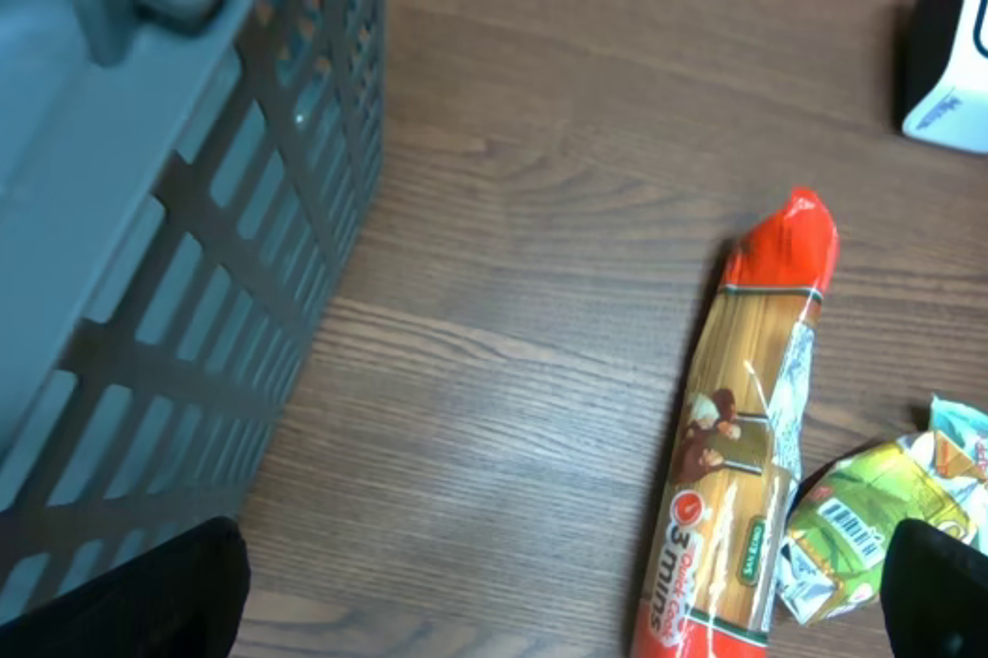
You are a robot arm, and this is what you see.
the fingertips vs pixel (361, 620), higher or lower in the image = higher
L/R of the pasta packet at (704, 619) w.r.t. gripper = right
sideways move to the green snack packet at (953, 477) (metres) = right by 0.22
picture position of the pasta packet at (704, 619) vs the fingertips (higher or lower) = lower
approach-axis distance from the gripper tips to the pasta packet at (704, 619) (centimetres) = 13
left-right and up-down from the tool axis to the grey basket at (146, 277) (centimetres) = left by 9, then up by 3
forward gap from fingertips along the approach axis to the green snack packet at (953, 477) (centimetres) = 19
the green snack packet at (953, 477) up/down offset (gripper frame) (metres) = down by 0.14
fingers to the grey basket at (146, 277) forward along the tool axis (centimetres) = 5
